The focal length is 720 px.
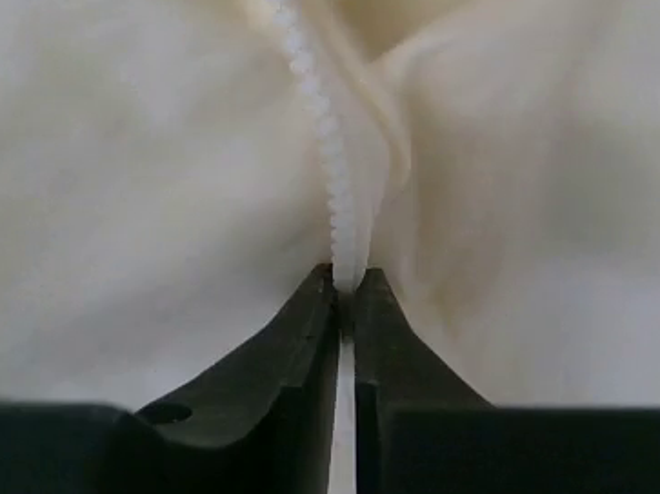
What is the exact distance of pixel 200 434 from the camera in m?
0.068

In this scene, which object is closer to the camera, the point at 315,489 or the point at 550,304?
the point at 315,489

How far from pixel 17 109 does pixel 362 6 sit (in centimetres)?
7.6

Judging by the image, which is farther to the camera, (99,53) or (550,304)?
(550,304)

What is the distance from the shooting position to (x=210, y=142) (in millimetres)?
149

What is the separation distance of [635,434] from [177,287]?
13.2 centimetres

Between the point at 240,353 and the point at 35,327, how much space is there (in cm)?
8.3

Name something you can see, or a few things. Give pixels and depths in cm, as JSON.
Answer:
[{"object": "white zipper", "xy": [297, 55], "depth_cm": 14.0}]

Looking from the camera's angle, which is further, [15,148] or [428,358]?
[15,148]

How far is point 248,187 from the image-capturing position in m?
0.149

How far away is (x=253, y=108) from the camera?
14.6 centimetres

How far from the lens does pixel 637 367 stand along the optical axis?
18.3 cm

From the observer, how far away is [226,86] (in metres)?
0.146

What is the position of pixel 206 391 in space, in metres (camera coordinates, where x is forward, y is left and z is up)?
(0.086, 0.014, -0.017)

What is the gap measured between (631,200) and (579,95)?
0.030 m

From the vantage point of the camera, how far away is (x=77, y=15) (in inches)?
5.69

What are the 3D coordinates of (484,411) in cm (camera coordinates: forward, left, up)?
(3.4, -0.7, -0.8)

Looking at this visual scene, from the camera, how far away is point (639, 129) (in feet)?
0.491
